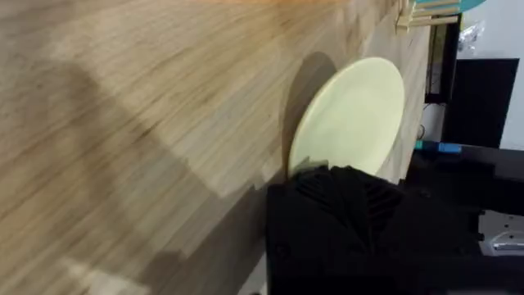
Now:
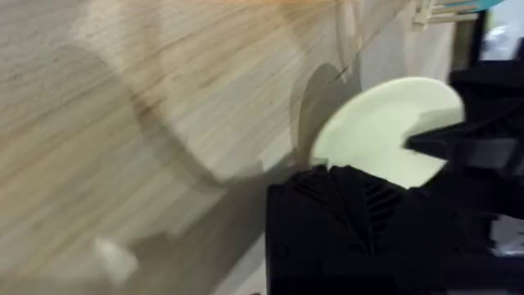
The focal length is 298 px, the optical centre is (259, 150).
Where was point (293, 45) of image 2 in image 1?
[289, 54]
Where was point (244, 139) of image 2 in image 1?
[244, 156]
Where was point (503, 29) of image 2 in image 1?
[471, 29]
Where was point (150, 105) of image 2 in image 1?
[147, 128]
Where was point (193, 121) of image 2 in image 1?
[193, 142]
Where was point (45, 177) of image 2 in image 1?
[31, 221]
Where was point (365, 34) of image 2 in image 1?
[354, 39]
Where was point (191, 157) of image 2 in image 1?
[191, 181]
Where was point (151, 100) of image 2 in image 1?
[149, 122]
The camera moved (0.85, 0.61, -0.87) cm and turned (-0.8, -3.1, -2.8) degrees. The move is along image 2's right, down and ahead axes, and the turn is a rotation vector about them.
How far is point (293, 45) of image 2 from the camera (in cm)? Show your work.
Match in image 1: (289, 54)
Lens distortion: small
Corrected for the turn = (289, 54) rotated by (0.8, 3.1, 2.8) degrees = (310, 51)
Parallax in x = 310 - 293 = 17 px
Pixels from centre = 310 - 259 = 51 px
Depth = (focal length * move right - pixels from centre * move ahead) / parallax = (298 * 0.85 - 51 * (-0.87)) / 17 = (253.3 - (-44.37)) / 17 = 297.67 / 17 = 17.5 cm
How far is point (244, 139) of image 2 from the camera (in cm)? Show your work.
Match in image 1: (244, 156)
Lens distortion: small
Corrected for the turn = (244, 156) rotated by (0.8, 3.1, 2.8) degrees = (260, 151)
Parallax in x = 260 - 244 = 16 px
Pixels from centre = 260 - 259 = 1 px
Depth = (focal length * move right - pixels from centre * move ahead) / parallax = (298 * 0.85 - 1 * (-0.87)) / 16 = (253.3 - (-0.87)) / 16 = 254.17 / 16 = 15.9 cm
